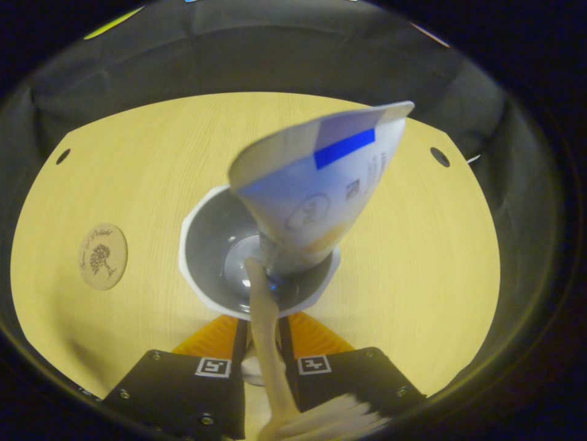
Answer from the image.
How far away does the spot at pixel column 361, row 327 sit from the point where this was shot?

Looks like 0.156 m.

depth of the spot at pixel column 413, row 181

0.247 m from the camera.

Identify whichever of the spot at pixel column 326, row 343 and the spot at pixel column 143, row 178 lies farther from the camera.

It's the spot at pixel column 143, row 178.

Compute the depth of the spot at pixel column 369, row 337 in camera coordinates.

The camera is 0.153 m from the spot at pixel column 369, row 337.

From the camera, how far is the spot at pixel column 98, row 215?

The spot at pixel column 98, row 215 sits about 0.157 m away.

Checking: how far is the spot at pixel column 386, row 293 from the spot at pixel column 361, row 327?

Looks like 0.047 m.

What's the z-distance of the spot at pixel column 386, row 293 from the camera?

Approximately 0.174 m.

